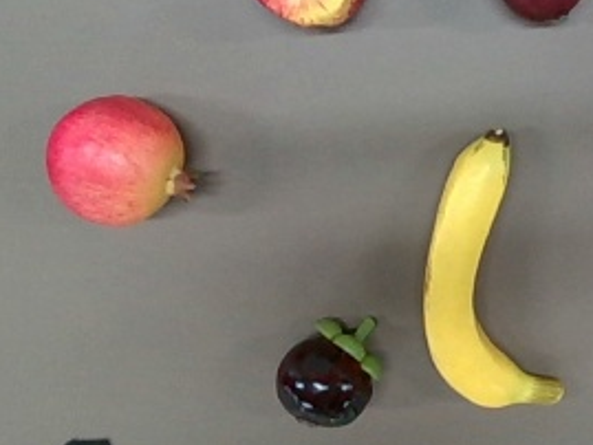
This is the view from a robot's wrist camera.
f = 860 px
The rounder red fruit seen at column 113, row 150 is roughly 76 mm across.
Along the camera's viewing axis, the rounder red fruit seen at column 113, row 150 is 480 mm out.
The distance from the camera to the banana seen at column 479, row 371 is 539 mm.
